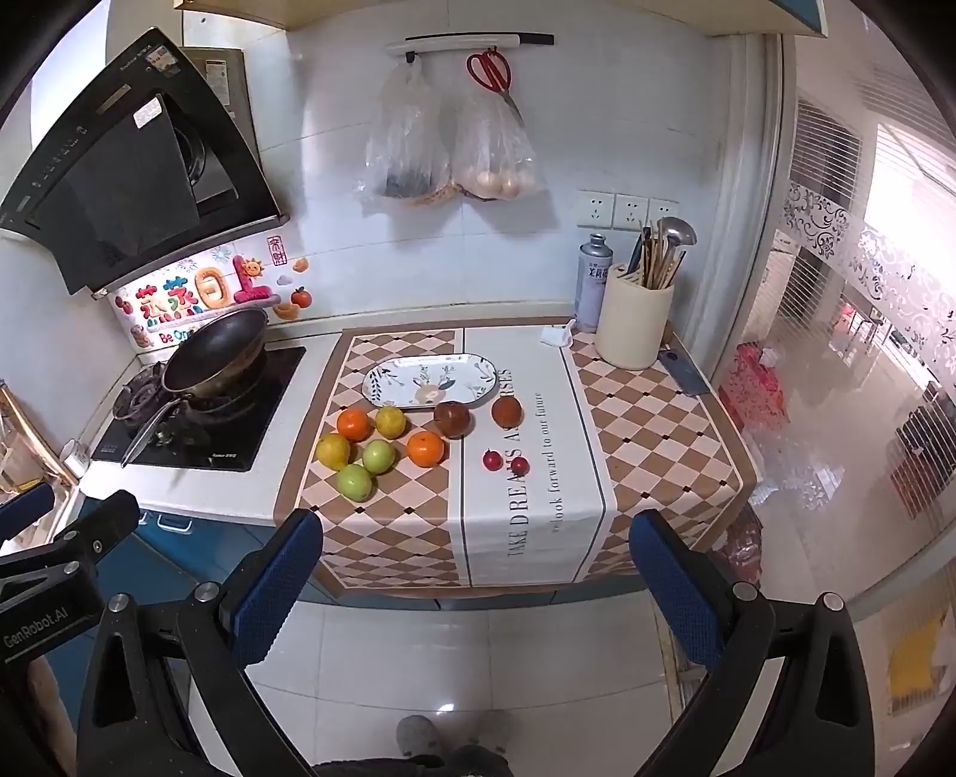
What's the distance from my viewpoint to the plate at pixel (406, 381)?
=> 763 mm.
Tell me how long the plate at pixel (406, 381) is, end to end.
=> 276 mm.
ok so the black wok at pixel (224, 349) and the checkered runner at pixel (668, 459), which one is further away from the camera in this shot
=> The black wok.
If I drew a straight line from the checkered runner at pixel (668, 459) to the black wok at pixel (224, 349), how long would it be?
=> 1036 mm.
